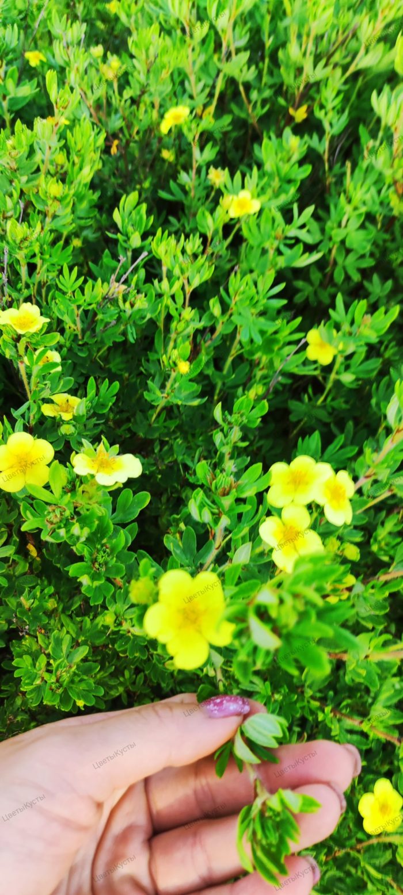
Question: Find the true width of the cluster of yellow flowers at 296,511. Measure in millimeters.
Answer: My estimate is 45 mm.

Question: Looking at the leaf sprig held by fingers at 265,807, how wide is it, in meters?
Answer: 0.026 m, roughly.

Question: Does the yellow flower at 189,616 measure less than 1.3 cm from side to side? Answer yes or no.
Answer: no

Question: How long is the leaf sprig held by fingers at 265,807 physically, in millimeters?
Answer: Maybe 59 mm.

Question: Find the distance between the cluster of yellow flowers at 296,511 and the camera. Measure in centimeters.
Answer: It's roughly 26.0 cm from the lens.

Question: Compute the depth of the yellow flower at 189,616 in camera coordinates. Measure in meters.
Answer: Roughly 0.231 m.

